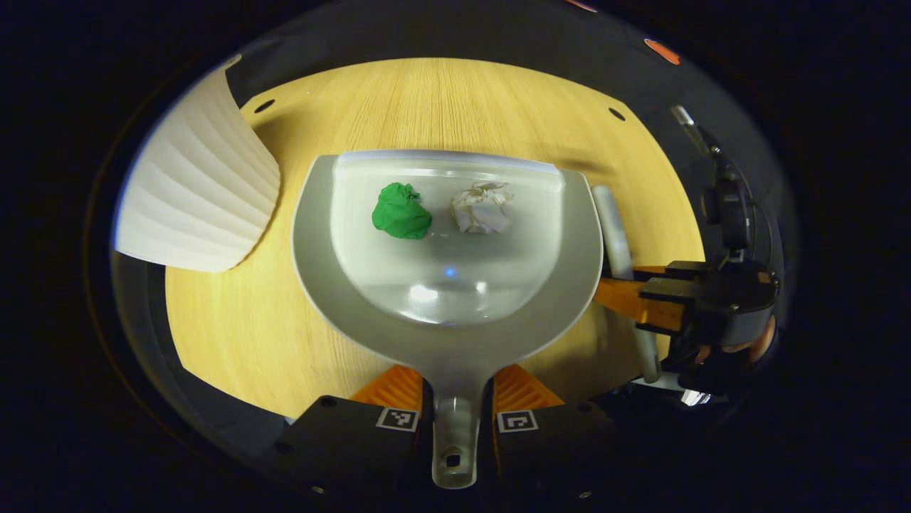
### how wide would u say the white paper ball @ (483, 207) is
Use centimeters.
4.5 cm

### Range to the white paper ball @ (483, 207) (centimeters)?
16.6 cm

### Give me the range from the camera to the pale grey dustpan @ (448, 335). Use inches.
5.8 in

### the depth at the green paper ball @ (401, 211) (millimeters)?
157 mm

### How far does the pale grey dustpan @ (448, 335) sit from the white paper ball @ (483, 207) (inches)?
4.2 in

